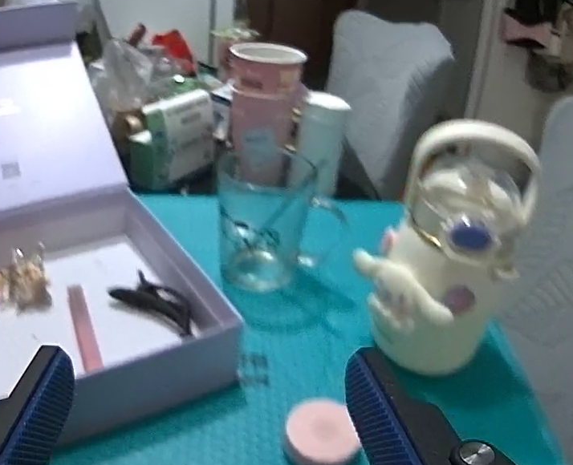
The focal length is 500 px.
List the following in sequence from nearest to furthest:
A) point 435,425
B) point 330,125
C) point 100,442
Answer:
1. point 435,425
2. point 100,442
3. point 330,125

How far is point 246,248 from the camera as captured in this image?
0.425m

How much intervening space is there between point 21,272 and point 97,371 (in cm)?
15.9

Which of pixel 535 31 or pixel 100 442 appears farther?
pixel 535 31

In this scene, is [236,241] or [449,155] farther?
[236,241]

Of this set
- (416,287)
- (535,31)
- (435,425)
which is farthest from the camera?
(535,31)

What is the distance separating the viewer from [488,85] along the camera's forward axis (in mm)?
1920

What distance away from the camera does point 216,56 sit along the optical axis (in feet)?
3.064

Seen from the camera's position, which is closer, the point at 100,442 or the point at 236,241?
the point at 100,442

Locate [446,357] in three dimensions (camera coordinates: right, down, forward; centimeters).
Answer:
(12.5, 9.6, 35.9)

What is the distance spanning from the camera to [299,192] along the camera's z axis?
40.1 cm

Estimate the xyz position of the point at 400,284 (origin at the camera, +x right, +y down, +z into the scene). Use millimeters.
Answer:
(79, 36, 337)

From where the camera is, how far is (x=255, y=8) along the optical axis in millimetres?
3715

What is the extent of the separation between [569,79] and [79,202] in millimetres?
2211

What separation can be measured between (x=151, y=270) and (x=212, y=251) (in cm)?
6.9

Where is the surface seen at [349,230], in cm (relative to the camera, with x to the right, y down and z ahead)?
(7.1, -0.2, 55.7)

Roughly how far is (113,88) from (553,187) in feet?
1.842

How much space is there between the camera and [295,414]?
311 millimetres

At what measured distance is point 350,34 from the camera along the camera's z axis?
3.161 ft

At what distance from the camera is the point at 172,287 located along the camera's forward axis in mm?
418

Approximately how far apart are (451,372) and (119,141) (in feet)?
1.653

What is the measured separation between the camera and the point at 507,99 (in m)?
1.959

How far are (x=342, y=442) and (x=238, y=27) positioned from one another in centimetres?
85.6
